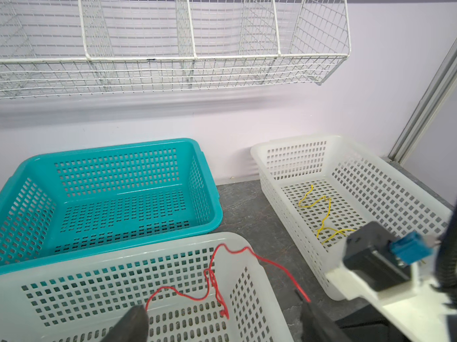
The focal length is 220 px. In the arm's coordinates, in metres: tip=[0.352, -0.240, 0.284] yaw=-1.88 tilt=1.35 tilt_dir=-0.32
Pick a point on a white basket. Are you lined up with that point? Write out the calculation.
White basket: at (27, 325)
Going straight down, the gripper lands: below the picture
Offset right in the picture ≈ -0.244 m
Offset up in the picture ≈ 0.088 m
Picture right, in the arm's axes = (cos(yaw), sin(yaw)) = (cos(-1.88), sin(-1.88)) = (-0.304, -0.953)
Picture up, in the arm's axes = (-sin(yaw), cos(yaw)) = (0.953, -0.304)
Move = offset right × picture right + offset up × picture up = -0.244 × (-0.304, -0.953) + 0.088 × (0.953, -0.304) = (0.158, 0.206) m
New position = tip + move = (0.352, -0.240) + (0.158, 0.206) = (0.510, -0.034) m
Length of the move = √(0.158² + 0.206²) = 0.260 m
Lined up (within 0.02 m)? 0.260 ≥ 0.02, so no
